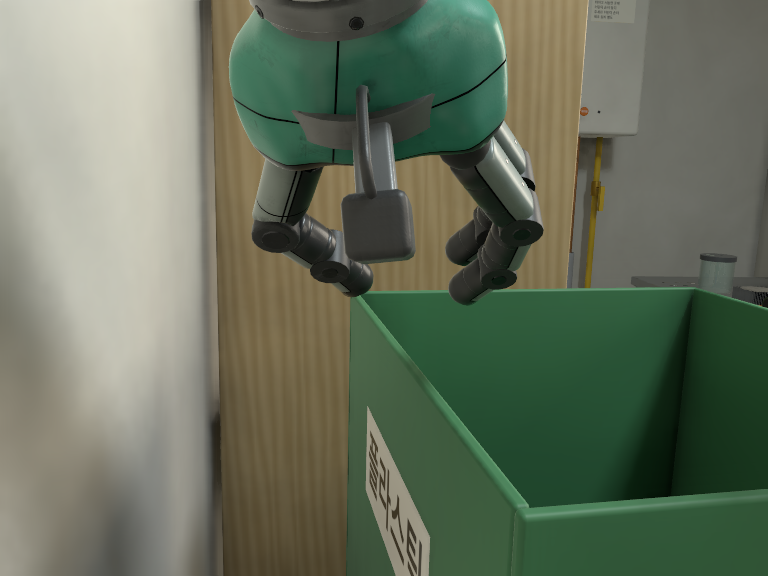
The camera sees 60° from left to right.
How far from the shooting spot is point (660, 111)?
239.0cm

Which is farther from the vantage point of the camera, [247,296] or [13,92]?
[247,296]

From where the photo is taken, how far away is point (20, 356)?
23.3 centimetres

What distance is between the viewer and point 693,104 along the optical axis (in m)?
2.398

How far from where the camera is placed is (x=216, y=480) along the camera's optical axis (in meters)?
0.733

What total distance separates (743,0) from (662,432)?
2.323 metres

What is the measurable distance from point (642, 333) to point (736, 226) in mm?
2239

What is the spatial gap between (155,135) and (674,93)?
2.353m

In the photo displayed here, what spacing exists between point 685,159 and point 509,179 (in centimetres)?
246.2

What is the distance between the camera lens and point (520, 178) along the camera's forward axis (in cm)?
25.8

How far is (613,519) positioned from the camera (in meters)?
0.198

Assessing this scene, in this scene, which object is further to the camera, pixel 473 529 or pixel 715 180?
pixel 715 180

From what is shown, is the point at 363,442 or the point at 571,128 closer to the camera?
the point at 363,442

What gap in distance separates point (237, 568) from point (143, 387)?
1.222 feet

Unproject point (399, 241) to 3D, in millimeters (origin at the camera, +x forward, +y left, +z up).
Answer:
(173, -4, 12)

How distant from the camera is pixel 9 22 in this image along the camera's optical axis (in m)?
0.224

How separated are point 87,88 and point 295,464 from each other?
0.470m

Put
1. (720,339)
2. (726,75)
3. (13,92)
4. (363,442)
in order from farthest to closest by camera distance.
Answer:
(726,75)
(720,339)
(363,442)
(13,92)

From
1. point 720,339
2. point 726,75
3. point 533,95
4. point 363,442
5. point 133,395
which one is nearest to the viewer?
point 133,395

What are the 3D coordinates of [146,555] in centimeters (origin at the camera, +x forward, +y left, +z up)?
(41.6, 14.8, -16.6)

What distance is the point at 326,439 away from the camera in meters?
0.682

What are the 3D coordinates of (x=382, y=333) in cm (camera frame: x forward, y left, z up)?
(39.6, 0.1, -2.7)

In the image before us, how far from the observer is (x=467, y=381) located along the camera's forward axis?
546 mm
